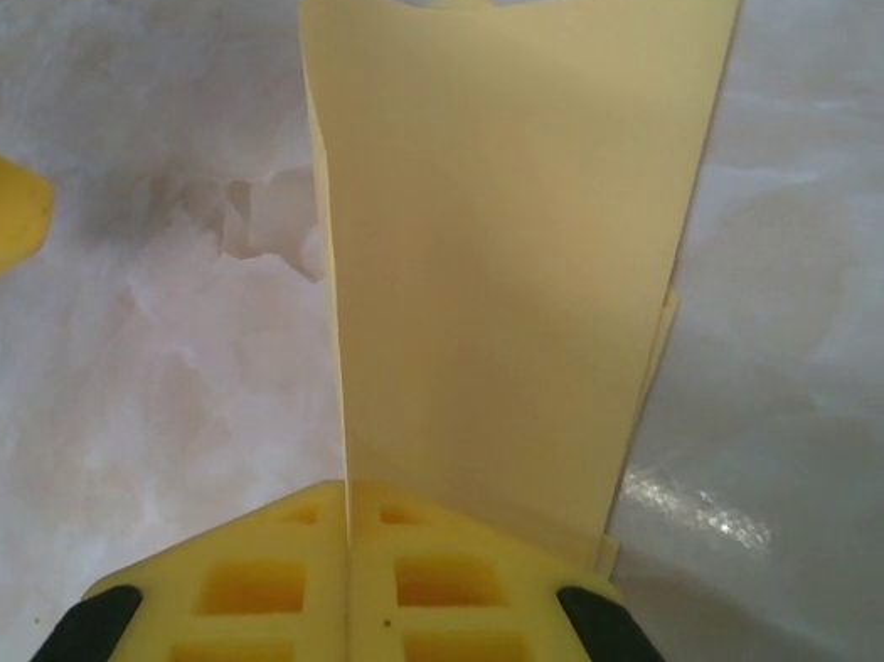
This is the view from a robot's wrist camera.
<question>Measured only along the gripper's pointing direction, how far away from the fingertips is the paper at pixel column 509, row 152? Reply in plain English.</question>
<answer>The remaining forward travel before the fingers are even with the paper at pixel column 509, row 152 is 58 millimetres.</answer>
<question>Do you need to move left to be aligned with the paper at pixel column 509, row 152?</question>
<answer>nope</answer>
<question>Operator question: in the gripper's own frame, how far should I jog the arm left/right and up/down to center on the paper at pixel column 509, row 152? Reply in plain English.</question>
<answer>Aligning the claw with the paper at pixel column 509, row 152 in the gripper's own frame takes 31 millimetres right and 36 millimetres up.</answer>
